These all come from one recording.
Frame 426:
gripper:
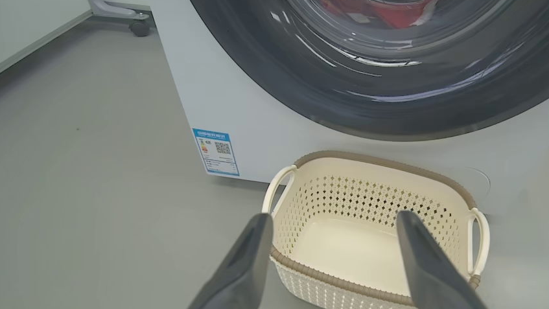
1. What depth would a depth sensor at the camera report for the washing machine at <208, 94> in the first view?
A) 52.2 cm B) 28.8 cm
A
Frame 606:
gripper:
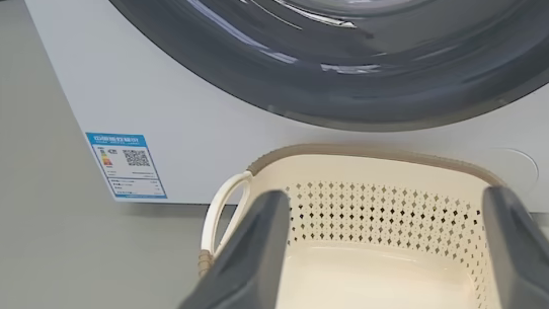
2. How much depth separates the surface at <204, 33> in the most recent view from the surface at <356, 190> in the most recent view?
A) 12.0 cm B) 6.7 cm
A
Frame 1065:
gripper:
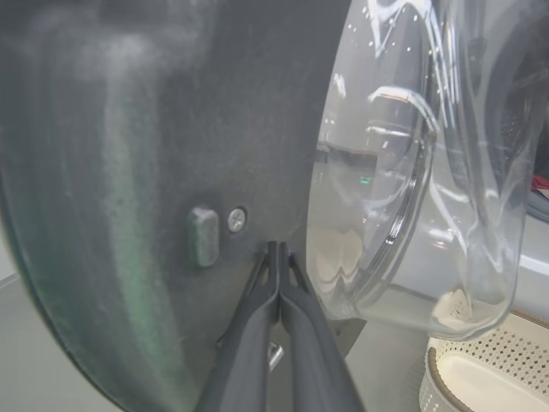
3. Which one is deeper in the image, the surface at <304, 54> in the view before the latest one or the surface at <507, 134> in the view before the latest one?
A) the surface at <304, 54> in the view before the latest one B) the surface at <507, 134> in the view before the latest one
B
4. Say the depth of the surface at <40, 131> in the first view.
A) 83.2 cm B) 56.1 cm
A
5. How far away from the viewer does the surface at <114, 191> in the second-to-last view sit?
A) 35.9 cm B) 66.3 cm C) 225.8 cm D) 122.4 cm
B
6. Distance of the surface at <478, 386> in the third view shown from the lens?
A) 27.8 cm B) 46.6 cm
B
